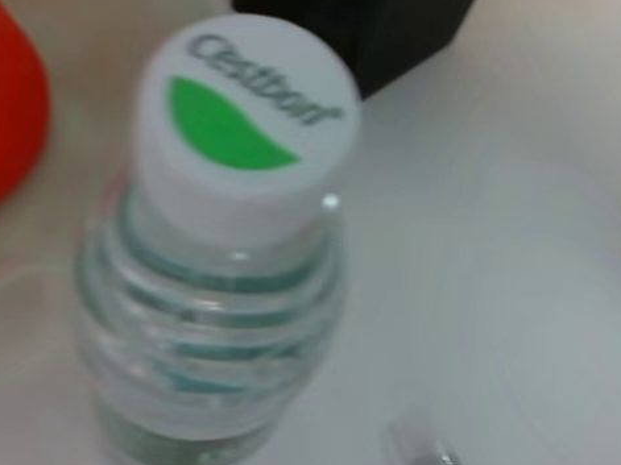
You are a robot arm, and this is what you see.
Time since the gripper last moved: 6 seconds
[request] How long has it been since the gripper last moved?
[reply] It has been 6 seconds since the gripper last moved.
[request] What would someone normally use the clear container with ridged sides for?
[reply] Holding drinking water
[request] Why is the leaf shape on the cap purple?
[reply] It isn't purple; it's green.
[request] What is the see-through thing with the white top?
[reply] It is a clear plastic bottle with a white cap.
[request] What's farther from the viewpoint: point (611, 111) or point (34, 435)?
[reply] point (611, 111)
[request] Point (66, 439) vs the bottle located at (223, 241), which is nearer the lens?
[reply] the bottle located at (223, 241)
